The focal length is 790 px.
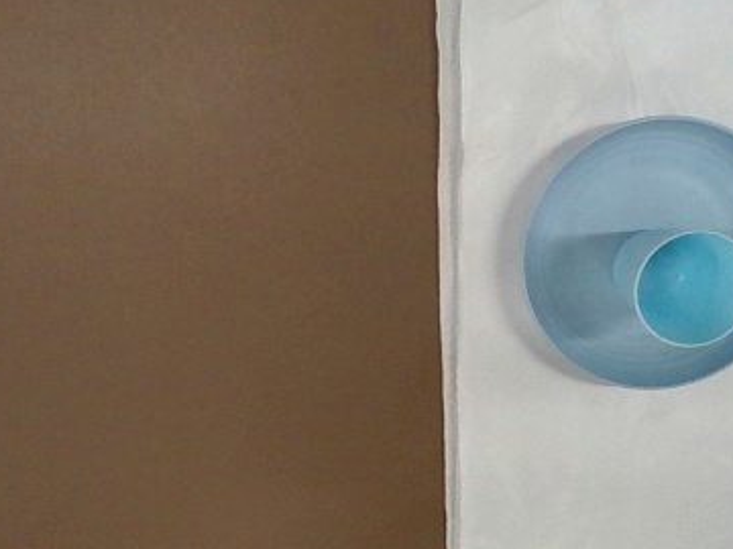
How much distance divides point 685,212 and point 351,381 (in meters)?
0.28

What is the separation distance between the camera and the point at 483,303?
0.60 m

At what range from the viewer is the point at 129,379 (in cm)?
61.8

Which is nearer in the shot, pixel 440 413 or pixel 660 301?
pixel 660 301

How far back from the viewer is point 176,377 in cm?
61.8

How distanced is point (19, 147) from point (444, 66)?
1.060 ft

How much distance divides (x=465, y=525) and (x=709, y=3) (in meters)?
0.43

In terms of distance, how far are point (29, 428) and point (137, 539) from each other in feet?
0.42

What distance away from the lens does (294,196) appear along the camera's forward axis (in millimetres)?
595

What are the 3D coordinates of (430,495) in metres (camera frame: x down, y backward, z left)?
(0.179, -0.631, -0.051)

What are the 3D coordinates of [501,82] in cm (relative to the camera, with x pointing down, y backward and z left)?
(-13.8, -57.8, -9.7)

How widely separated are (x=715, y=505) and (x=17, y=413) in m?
0.57

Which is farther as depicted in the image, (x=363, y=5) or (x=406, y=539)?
(x=406, y=539)

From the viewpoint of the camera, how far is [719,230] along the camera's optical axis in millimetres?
590

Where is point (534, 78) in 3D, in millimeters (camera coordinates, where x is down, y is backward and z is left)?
(-140, -577, -120)

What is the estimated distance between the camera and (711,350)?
1.951ft

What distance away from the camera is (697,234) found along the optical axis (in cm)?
52.8

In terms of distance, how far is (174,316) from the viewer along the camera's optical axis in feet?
2.00

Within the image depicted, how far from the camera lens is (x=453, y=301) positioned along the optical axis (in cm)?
60.6

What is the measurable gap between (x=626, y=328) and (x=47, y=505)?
0.48m

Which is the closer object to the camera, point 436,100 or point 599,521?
point 436,100
